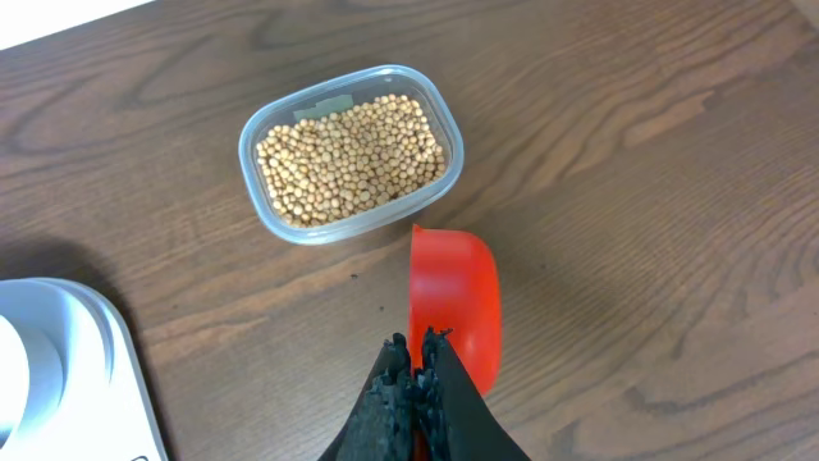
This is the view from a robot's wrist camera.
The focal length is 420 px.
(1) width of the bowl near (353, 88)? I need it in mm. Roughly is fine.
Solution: about 160 mm
